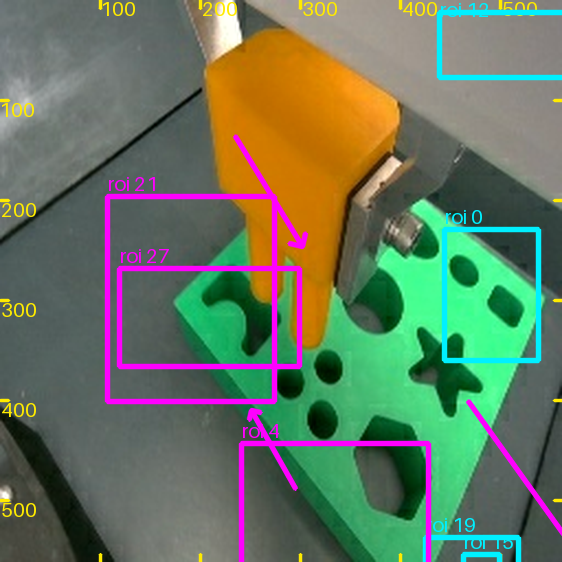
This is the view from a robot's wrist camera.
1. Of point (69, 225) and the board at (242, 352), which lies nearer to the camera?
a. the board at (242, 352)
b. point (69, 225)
a
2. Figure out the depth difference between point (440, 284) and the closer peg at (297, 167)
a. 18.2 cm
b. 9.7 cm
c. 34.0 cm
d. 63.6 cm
a
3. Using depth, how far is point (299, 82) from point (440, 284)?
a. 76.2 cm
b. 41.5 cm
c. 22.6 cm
c
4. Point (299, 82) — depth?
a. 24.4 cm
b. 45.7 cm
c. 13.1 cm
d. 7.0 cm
c
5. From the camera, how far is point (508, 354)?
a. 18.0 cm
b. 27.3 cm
b
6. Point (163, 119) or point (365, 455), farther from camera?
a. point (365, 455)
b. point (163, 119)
b
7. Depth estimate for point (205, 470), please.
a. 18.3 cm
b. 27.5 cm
b
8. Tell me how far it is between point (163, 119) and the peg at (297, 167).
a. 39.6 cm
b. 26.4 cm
a
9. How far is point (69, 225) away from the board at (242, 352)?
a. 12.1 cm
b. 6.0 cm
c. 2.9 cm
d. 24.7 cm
d
